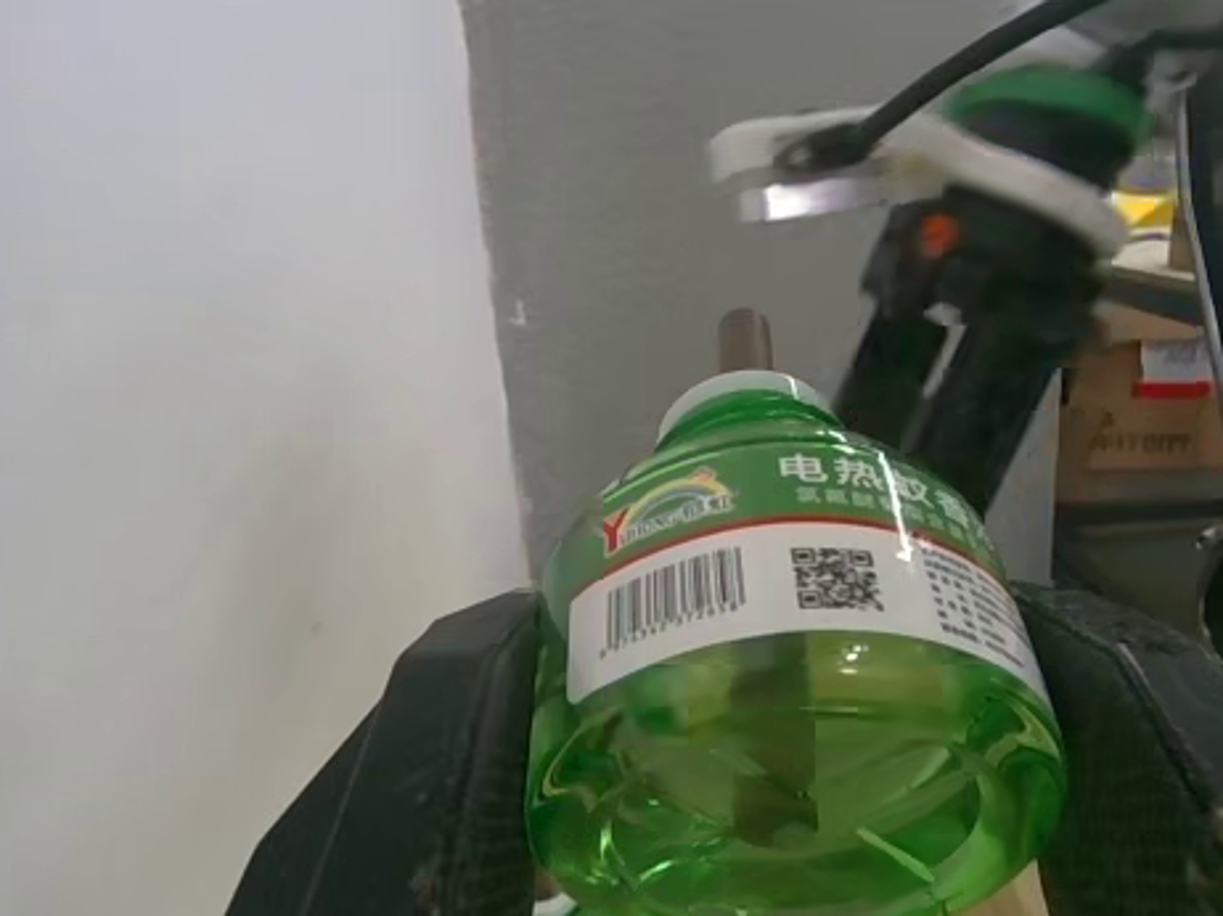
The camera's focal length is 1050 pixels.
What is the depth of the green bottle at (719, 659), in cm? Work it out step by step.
True span ≈ 3.7 cm
Edges: (543, 659), (1033, 659)
Span in pixels = 1033 - 543 = 490 px
Distance = focal length * true span / span in pixels = 1050 * 3.7 / 490 = 7.9 cm
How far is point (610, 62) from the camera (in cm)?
56.6
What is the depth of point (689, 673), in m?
0.070
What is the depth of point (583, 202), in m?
0.598
